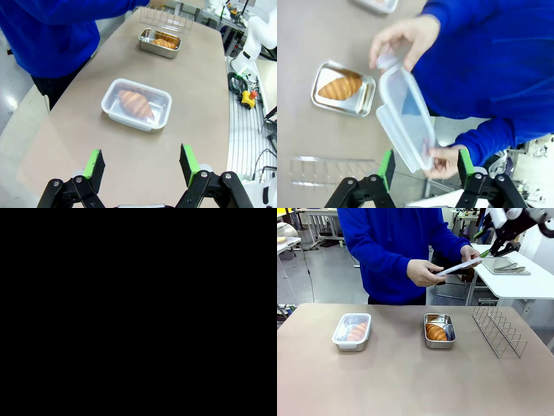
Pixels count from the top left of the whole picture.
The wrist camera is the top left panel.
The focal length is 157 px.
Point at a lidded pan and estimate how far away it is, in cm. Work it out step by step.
Location: (108, 106)
Opposite edges: (105, 95), (168, 115)
Size in the image = sqrt((168 - 105)^2 + (115 - 95)^2) = 66 px
Actual size ≈ 19.6 cm
Depth = focal length * actual size / size in the image = 157 * 19.6 / 66 = 46.6 cm
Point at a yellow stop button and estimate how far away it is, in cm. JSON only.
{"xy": [248, 98], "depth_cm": 70.7}
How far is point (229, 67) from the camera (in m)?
0.890
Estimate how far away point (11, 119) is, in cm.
134.6
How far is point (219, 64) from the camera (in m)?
0.698
